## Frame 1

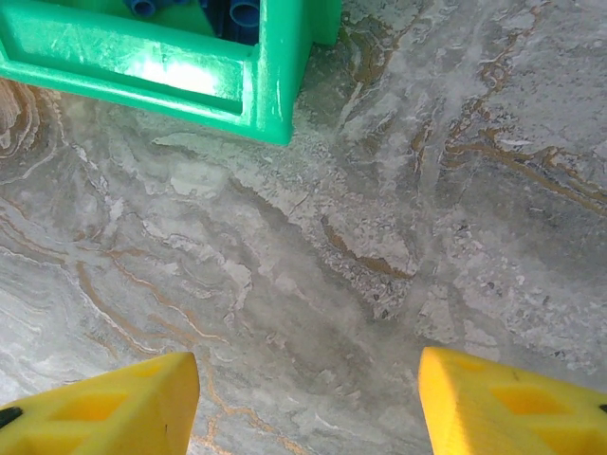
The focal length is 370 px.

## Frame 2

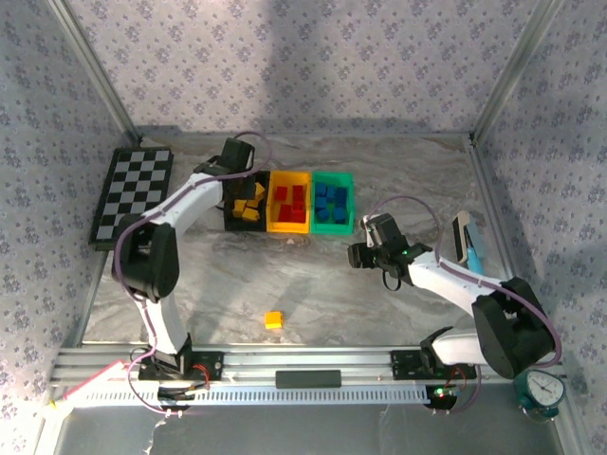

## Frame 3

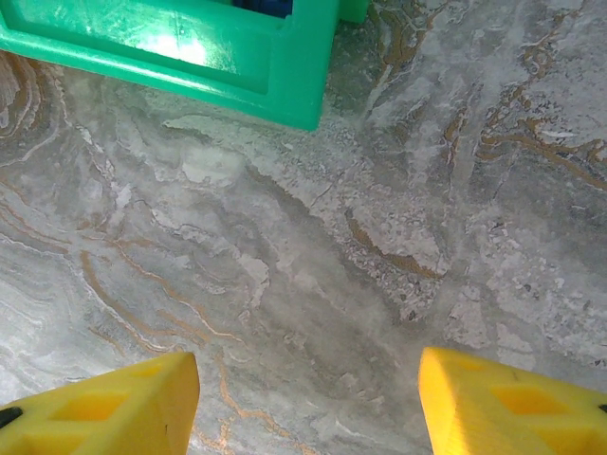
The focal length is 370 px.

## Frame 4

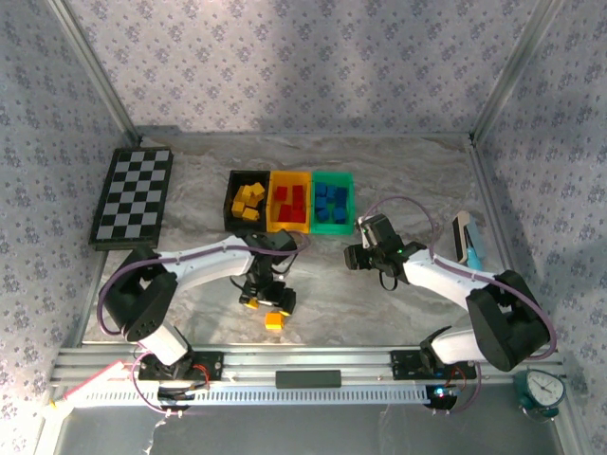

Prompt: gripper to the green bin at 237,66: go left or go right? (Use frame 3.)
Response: Left for the green bin at 237,66.

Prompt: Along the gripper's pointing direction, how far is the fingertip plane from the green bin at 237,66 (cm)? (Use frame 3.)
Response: Roughly 4.7 cm ahead of the tips.

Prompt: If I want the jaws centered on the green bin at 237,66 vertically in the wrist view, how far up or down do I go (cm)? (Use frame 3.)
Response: 6.9 cm up relative to the gripper axis.

